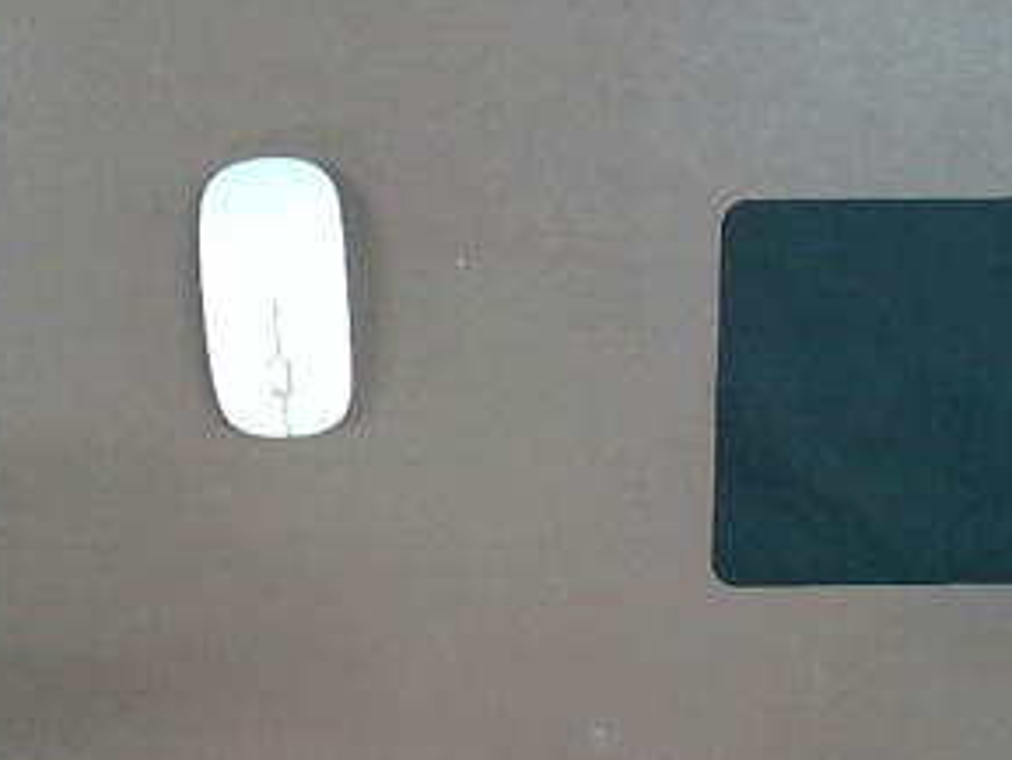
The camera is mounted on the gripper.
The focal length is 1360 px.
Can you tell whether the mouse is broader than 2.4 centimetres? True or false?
true
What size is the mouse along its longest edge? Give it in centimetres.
11.3
